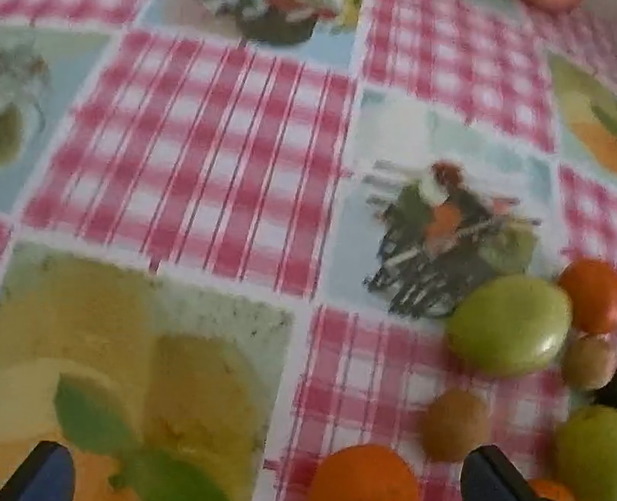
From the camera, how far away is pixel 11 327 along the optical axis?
0.474 ft

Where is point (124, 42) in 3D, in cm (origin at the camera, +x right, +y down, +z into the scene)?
(-9.1, -11.0, 21.1)

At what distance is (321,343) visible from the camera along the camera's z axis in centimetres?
16.8

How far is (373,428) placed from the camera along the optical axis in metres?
0.159

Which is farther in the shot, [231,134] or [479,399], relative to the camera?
[231,134]

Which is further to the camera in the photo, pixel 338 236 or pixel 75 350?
pixel 338 236

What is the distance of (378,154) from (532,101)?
0.414 ft

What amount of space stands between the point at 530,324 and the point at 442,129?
115mm

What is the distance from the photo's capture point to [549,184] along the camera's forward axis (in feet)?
0.758

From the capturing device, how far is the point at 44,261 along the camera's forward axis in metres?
0.157

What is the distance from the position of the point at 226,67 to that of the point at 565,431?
0.223 metres

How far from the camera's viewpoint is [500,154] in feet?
0.756

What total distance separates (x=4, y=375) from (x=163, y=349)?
61 mm

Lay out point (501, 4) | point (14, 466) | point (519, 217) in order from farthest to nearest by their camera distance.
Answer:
point (501, 4), point (519, 217), point (14, 466)

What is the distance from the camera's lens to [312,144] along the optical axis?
20.5 cm

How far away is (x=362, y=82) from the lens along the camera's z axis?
8.97 inches

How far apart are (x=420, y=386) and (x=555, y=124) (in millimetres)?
191

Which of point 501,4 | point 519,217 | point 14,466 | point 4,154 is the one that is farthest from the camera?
point 501,4

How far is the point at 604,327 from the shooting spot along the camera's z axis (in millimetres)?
176

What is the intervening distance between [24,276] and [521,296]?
0.185 meters

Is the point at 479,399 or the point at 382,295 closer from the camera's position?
the point at 479,399

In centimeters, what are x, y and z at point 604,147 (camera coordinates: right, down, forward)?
(19.6, -7.4, 26.0)

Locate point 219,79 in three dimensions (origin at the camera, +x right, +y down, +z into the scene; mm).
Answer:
(-41, -83, 210)
